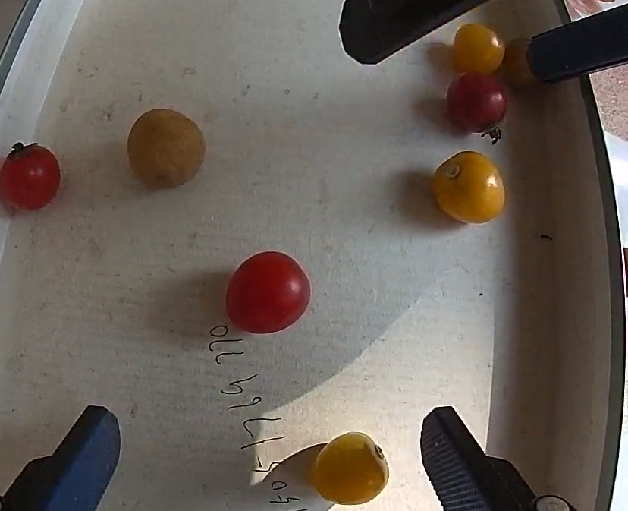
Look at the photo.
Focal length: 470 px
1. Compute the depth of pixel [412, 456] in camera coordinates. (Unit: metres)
about 0.137 m
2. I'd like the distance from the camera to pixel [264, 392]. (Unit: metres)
about 0.136 m
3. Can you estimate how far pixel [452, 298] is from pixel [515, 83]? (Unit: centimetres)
about 9.6 cm
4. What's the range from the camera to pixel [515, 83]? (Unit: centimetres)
about 17.2 cm
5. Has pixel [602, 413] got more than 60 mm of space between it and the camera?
yes
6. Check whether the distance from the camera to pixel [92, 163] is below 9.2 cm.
no
